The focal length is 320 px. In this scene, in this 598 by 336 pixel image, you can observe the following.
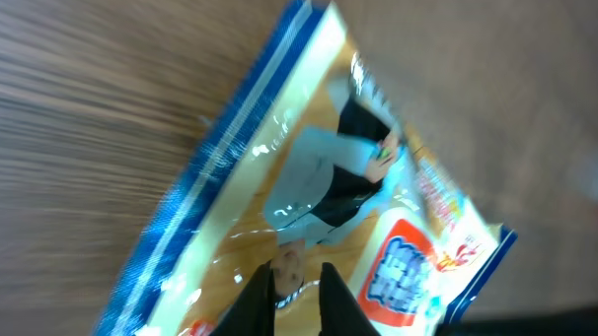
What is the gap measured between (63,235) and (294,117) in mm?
85

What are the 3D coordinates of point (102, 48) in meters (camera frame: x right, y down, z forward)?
(-0.059, -0.036, 0.094)

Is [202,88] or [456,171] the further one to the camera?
[456,171]

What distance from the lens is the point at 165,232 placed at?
11.1 centimetres

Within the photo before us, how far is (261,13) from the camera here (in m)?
0.116

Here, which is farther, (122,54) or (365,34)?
(365,34)

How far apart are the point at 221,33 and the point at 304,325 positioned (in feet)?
0.366

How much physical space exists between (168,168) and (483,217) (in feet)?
0.778

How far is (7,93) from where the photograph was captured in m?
0.086

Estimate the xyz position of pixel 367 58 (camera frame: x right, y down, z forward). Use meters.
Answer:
(0.032, -0.050, 0.147)

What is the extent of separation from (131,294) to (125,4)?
0.312ft

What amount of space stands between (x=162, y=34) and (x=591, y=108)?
0.383m

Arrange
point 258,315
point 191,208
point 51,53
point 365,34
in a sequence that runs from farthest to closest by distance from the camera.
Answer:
point 365,34 → point 191,208 → point 51,53 → point 258,315

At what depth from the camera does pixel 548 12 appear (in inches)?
8.57

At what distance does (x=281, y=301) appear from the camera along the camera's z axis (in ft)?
0.384

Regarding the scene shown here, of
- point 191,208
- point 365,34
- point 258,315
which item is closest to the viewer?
point 258,315

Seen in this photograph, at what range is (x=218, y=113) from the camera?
0.118 meters

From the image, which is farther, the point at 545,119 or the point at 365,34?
the point at 545,119

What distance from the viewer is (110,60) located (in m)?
0.096

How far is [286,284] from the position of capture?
0.386ft

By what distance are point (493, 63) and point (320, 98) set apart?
5.94 inches

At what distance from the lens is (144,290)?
0.111 meters

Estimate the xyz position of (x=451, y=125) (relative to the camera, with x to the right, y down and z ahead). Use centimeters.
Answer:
(9.3, -2.6, 19.5)
